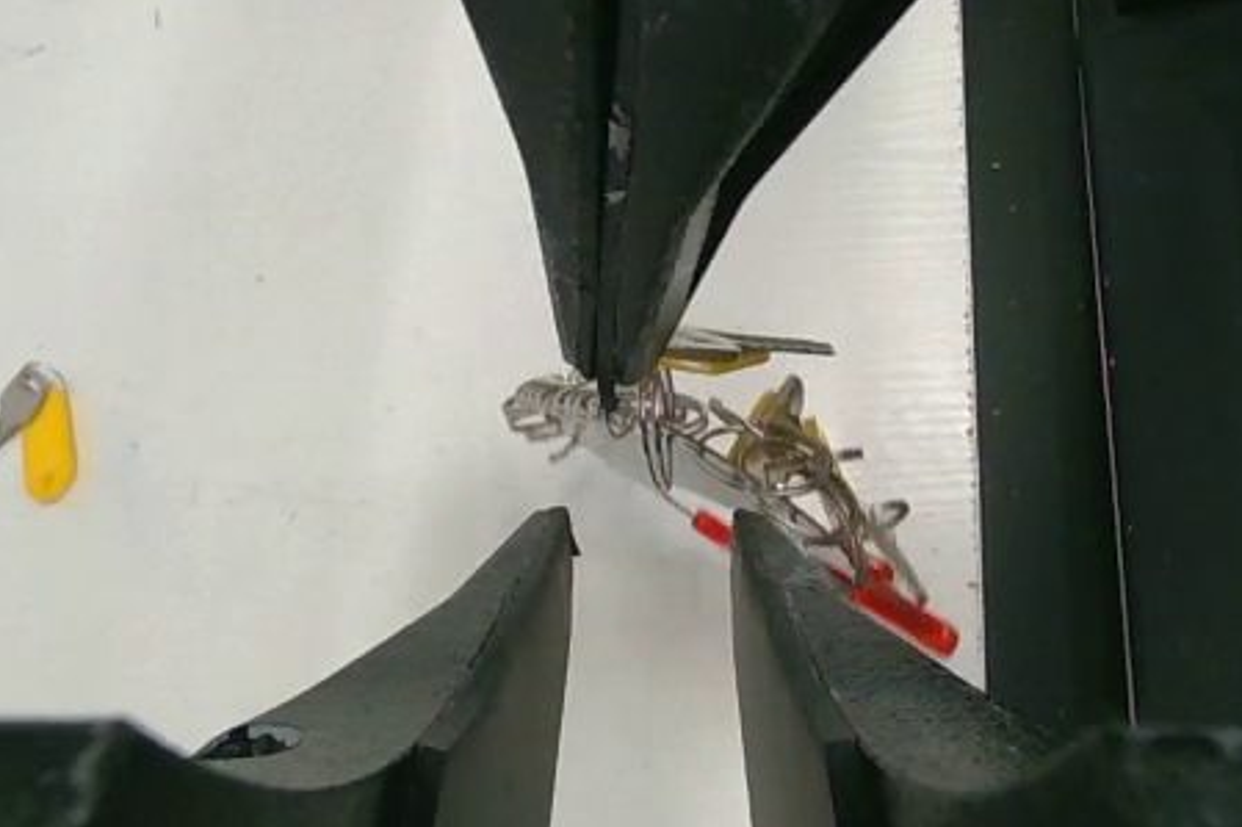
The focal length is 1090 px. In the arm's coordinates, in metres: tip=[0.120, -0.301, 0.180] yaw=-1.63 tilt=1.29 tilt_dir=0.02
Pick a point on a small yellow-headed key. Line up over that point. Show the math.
Small yellow-headed key: at (48, 441)
Going straight down, the gripper lands at: (828, 698)
Gap right in the picture ≈ -0.289 m
Gap up in the picture ≈ 0.105 m
Picture right, in the arm's axes = (cos(yaw), sin(yaw)) = (cos(-1.63), sin(-1.63)) = (-0.059, -0.998)
Picture up, in the arm's axes = (-sin(yaw), cos(yaw)) = (0.998, -0.059)
Move = gap right * picture right + gap up * picture up = -0.289 * (-0.059, -0.998) + 0.105 * (0.998, -0.059) = (0.122, 0.282) m
New position = tip + move = (0.120, -0.301) + (0.122, 0.282) = (0.242, -0.019) m
Distance to move = sqrt(0.122^2 + 0.282^2) = 0.307 m
Lined up to begin with (within 0.02 m)? 0.307 >= 0.02, so no
